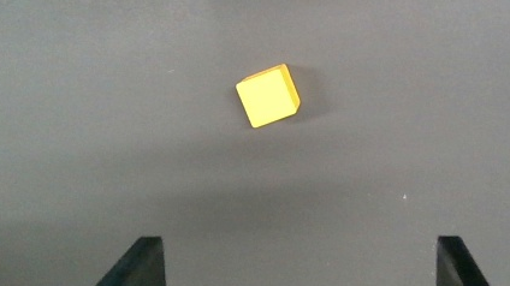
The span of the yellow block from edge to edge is 5.7 cm.
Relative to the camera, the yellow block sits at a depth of 48.9 cm.
